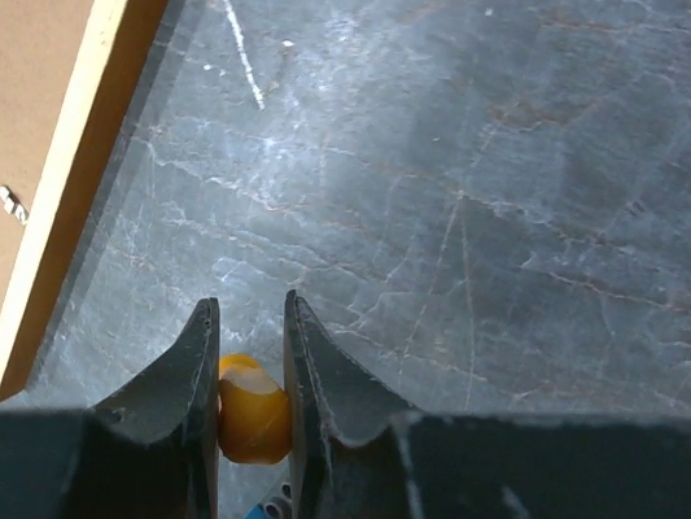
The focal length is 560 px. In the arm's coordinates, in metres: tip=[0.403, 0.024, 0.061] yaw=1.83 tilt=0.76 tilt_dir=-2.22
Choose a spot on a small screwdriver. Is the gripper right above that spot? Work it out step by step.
Small screwdriver: pixel (252, 410)
Spot straight below the gripper: (344, 249)
Error right in the image ≈ 0.017 m (measured parallel to the ground, though from here the point appears left of the landing spot)
Error up in the image ≈ -0.008 m
Image right, in the arm's axes = (cos(yaw), sin(yaw)) = (cos(1.83), sin(1.83)) = (-0.256, 0.967)
Image up, in the arm's axes = (-sin(yaw), cos(yaw)) = (-0.967, -0.256)
Move = error right × image right + error up × image up = 0.017 × (-0.256, 0.967) + (-0.008) × (-0.967, -0.256) = (0.003, 0.018) m
Target = tip + move = (0.403, 0.024) + (0.003, 0.018) = (0.406, 0.042) m
Length of the move = √(0.003² + 0.018²) = 0.018 m
Lined up (within 0.02 m)? 0.018 < 0.02, so yes
